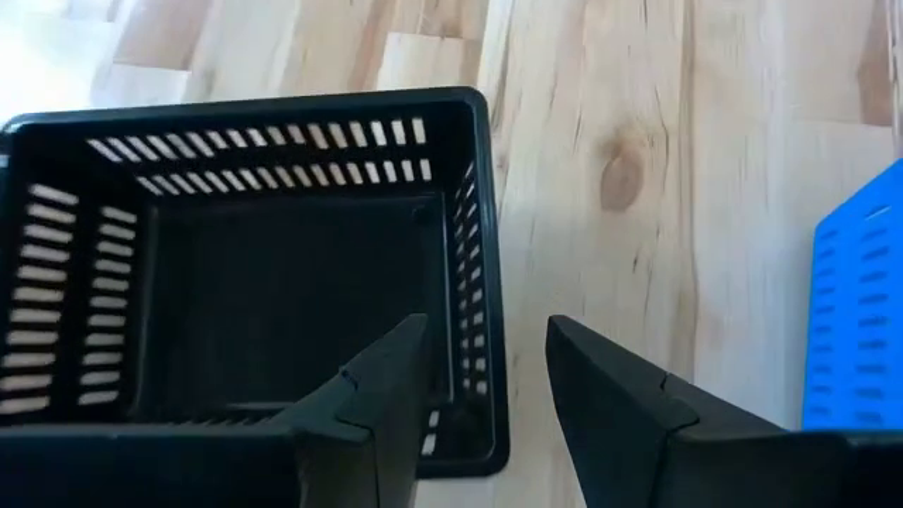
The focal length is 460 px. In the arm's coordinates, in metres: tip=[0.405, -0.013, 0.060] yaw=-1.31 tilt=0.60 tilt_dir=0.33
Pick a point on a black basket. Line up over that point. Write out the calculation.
Black basket: pixel (233, 233)
Going straight down, the gripper lands at: (494, 344)
Gap right in the image: about -0.109 m
Gap up in the image: about 0.051 m
Image right, in the arm's axes = (cos(yaw), sin(yaw)) = (cos(-1.31), sin(-1.31)) = (0.258, -0.966)
Image up, in the arm's axes = (-sin(yaw), cos(yaw)) = (0.966, 0.258)
Move = gap right * image right + gap up * image up = -0.109 * (0.258, -0.966) + 0.051 * (0.966, 0.258) = (0.021, 0.118) m
Goal = tip + move = (0.405, -0.013) + (0.021, 0.118) = (0.426, 0.105) m
Distance to move = sqrt(0.021^2 + 0.118^2) = 0.120 m
Lined up before the move (within 0.02 m)? 0.120 >= 0.02, so no
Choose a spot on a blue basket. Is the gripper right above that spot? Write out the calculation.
Blue basket: pixel (854, 359)
Going straight down, the gripper lands at: (494, 344)
Gap right in the image: about 0.113 m
Gap up in the image: about -0.004 m
Image right, in the arm's axes = (cos(yaw), sin(yaw)) = (cos(-1.31), sin(-1.31)) = (0.258, -0.966)
Image up, in the arm's axes = (-sin(yaw), cos(yaw)) = (0.966, 0.258)
Move = gap right * image right + gap up * image up = 0.113 * (0.258, -0.966) + (-0.004) * (0.966, 0.258) = (0.025, -0.110) m
Goal = tip + move = (0.405, -0.013) + (0.025, -0.110) = (0.430, -0.123) m
Distance to move = sqrt(0.025^2 + (-0.110)^2) = 0.113 m
Lined up (within 0.02 m)? 0.113 >= 0.02, so no
